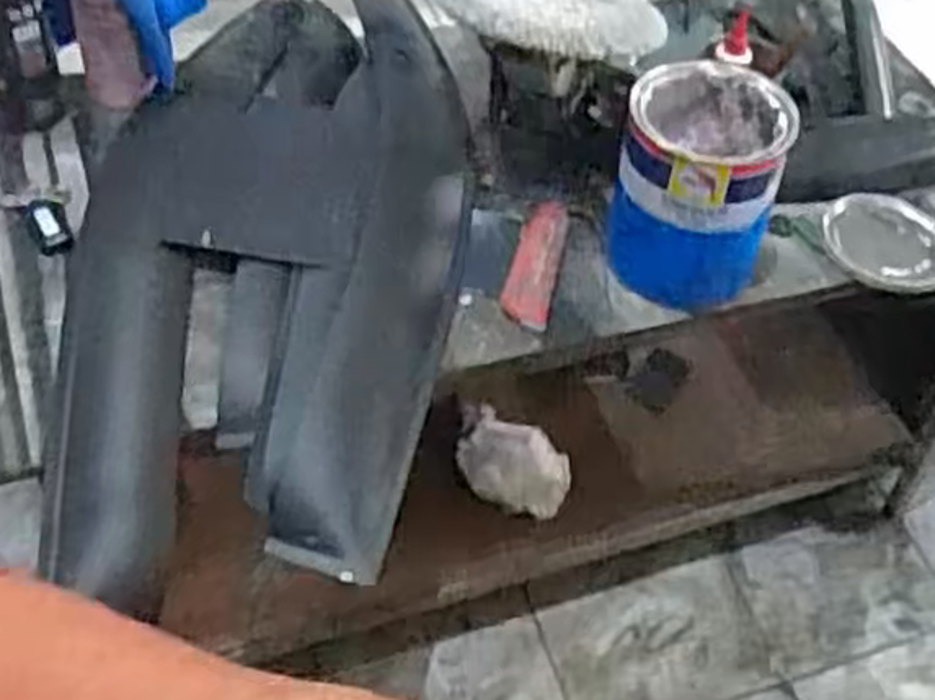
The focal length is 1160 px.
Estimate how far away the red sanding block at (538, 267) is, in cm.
123.7
